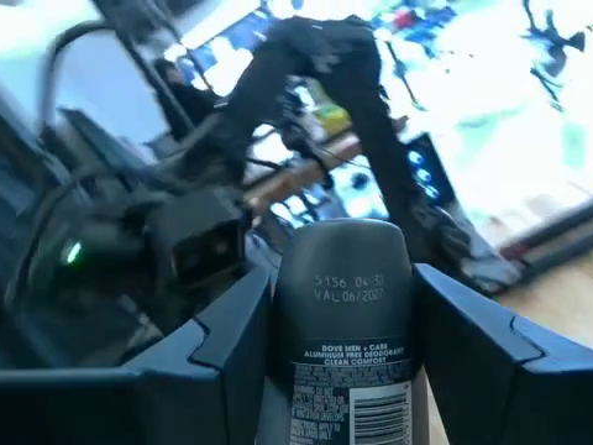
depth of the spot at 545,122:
260.3 cm
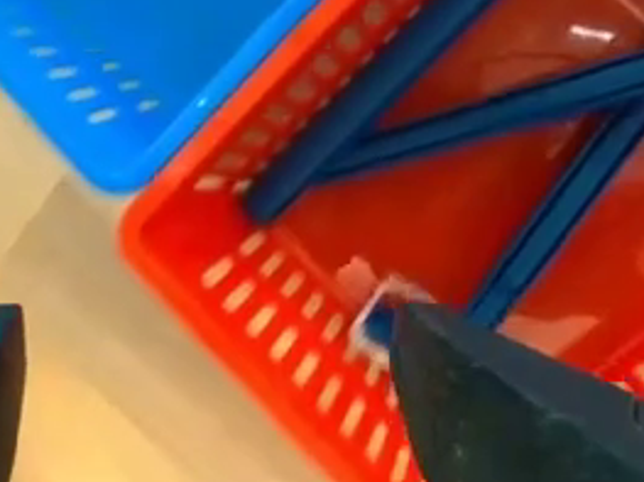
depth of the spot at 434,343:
9.9 cm
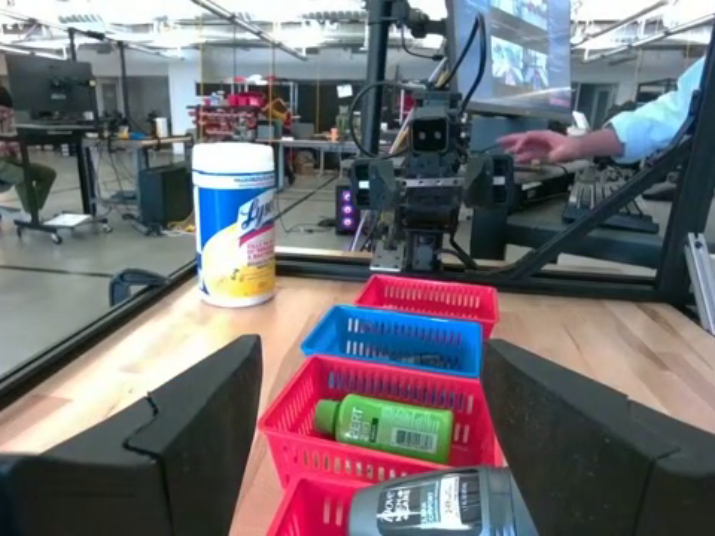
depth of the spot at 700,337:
59.0 cm
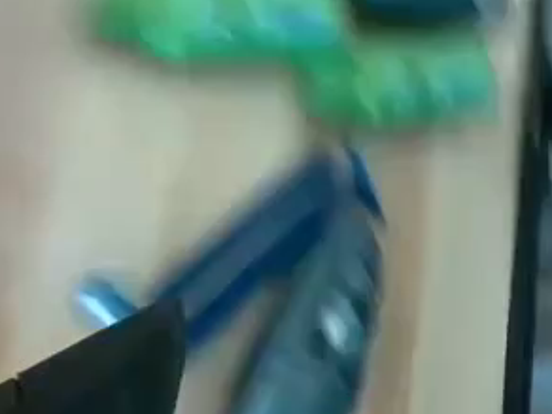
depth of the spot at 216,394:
26.3 cm
